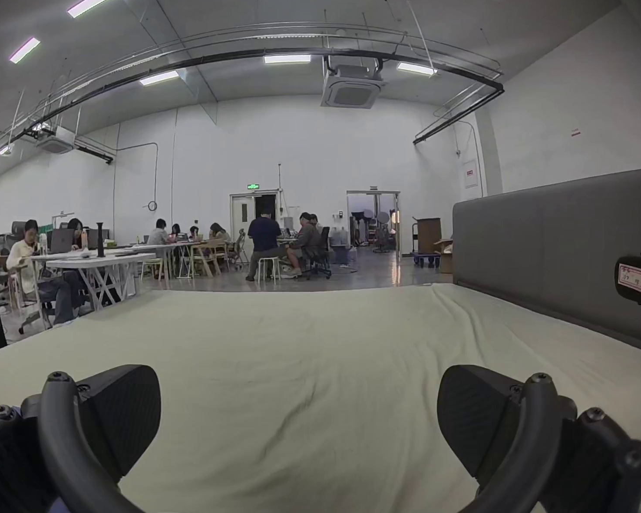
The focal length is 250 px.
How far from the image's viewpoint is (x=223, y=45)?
153.66 inches

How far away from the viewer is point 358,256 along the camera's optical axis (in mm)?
7532

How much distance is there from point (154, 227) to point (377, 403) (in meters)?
8.27

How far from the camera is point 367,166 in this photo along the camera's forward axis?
727.6 cm

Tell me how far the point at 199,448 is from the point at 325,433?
21.4cm

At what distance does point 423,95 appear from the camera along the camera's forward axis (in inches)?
260.46

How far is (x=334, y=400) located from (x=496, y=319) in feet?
2.37

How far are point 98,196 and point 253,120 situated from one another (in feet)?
20.40

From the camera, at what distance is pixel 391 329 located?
0.83m

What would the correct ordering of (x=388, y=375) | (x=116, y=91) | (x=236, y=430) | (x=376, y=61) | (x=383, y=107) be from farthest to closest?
1. (x=383, y=107)
2. (x=116, y=91)
3. (x=376, y=61)
4. (x=388, y=375)
5. (x=236, y=430)

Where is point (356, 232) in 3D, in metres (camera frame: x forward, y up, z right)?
(7.624, 0.749, 1.119)

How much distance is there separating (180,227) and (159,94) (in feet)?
14.13

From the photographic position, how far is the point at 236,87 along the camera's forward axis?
5.91 metres

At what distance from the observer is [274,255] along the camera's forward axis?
419.5 cm

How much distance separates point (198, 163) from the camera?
663.3 cm

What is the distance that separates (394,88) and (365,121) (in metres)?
1.48

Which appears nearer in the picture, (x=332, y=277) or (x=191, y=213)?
(x=332, y=277)

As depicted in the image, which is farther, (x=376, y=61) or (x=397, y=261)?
(x=397, y=261)

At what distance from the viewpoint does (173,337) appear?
2.369 ft

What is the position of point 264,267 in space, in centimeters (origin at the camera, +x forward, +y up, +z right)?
(426.7, -19.5, -98.5)

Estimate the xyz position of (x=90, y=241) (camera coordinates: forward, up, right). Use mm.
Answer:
(1777, 123, -2325)

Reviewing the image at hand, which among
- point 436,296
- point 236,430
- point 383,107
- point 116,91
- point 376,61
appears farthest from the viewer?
point 383,107

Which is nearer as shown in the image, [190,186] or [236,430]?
[236,430]
